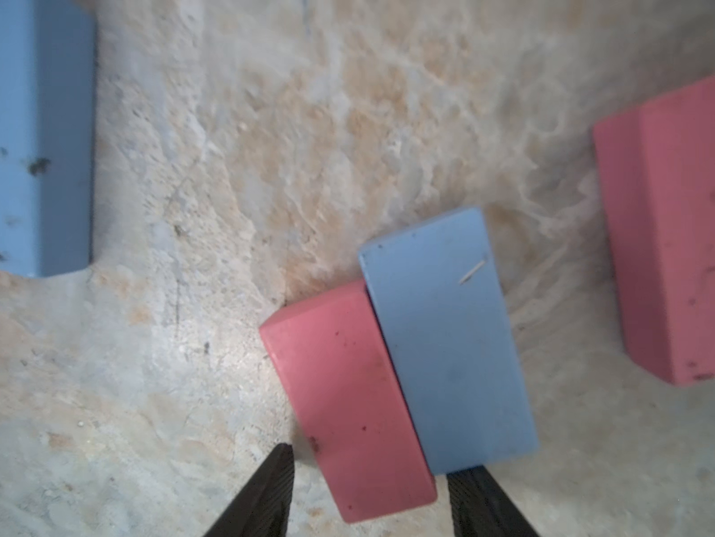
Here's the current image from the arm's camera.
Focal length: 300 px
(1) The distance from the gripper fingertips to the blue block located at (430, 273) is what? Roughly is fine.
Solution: 6 centimeters
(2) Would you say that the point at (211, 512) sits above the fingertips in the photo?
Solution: no
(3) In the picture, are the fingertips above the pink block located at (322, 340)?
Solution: no
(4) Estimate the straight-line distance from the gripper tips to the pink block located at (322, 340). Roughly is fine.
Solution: 4 centimeters
